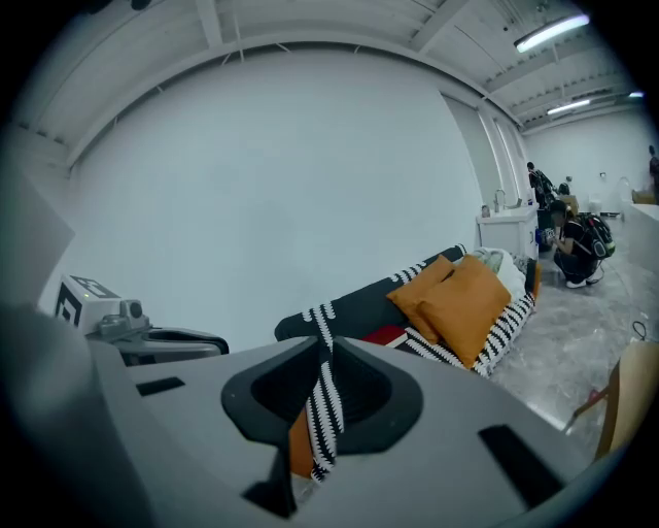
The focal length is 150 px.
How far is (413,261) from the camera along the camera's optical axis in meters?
1.046

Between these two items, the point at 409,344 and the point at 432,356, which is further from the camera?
the point at 409,344

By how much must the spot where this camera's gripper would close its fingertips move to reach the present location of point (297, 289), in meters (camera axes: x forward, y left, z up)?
(0.778, 0.190, -0.104)

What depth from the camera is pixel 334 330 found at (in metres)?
0.855

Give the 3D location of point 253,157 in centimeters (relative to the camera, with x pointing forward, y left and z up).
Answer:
(75.8, 45.0, 61.0)

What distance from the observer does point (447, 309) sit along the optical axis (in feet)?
1.868

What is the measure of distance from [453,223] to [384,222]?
28.33 inches

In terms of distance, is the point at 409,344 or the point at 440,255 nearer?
the point at 409,344

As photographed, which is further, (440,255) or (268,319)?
(440,255)

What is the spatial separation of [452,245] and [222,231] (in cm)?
167.6

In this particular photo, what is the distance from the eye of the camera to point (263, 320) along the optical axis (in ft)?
2.808

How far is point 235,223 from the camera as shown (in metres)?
0.776

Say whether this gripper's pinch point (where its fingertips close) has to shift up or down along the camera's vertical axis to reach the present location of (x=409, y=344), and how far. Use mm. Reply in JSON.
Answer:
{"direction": "down", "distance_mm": 382}

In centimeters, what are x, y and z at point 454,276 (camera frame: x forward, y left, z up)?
(69.9, -65.0, -7.8)

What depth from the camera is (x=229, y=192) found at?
750mm

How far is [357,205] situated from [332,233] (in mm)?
240

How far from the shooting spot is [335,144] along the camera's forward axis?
0.854 metres

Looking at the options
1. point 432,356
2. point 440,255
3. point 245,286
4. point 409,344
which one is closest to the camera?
point 432,356

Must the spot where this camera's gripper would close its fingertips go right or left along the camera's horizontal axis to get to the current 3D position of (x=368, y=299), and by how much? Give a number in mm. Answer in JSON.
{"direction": "right", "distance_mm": 230}

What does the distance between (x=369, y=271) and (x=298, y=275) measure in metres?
0.440

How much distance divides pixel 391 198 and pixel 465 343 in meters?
0.919

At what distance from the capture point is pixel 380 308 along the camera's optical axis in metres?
0.910

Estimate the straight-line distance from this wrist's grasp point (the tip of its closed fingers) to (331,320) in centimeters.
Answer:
81.0

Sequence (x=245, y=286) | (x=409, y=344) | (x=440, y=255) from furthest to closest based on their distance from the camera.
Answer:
(x=440, y=255)
(x=245, y=286)
(x=409, y=344)

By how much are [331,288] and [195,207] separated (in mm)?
939

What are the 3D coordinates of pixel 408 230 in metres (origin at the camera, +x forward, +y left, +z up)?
(1.017, -0.537, 0.220)

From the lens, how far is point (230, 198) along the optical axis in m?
0.755
